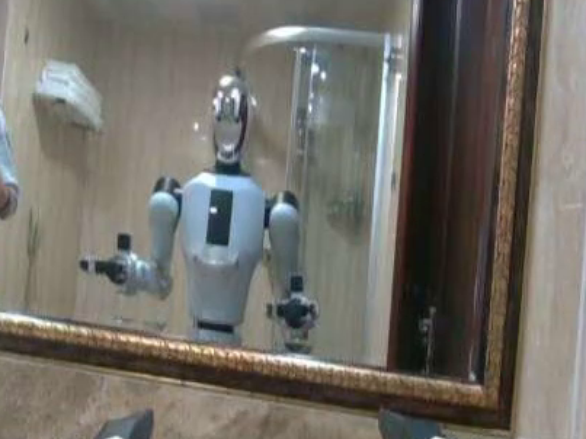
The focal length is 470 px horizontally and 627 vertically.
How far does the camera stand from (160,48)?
10.759ft

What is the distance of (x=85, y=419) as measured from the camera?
70.0 cm

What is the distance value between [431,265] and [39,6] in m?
2.244

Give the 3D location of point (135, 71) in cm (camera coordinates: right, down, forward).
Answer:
(-109.9, -76.7, 326.4)

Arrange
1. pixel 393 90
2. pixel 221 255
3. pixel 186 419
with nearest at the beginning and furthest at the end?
pixel 186 419 → pixel 221 255 → pixel 393 90

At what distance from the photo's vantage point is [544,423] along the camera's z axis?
2.352 ft

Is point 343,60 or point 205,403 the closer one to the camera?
point 205,403

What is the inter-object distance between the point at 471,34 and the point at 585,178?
3.412 feet

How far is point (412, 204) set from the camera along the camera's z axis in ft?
6.174

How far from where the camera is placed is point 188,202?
156.9 cm

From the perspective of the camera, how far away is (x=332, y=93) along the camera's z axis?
263.0 centimetres

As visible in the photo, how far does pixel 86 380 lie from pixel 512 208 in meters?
0.670

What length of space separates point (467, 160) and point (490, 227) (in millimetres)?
959

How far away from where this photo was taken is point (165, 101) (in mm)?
3243

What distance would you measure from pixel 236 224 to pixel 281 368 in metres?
0.871

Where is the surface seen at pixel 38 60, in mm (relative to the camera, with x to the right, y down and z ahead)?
(-1397, -656, 2514)

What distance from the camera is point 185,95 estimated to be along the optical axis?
324.5 cm

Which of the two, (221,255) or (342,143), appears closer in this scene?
(221,255)

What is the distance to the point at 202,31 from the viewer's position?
129.13 inches

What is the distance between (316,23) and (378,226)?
1193mm

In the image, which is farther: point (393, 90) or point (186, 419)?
point (393, 90)

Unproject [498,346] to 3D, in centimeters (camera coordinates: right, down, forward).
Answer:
(29.1, 13.8, 70.3)

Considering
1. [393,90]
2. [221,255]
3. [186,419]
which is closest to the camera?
[186,419]
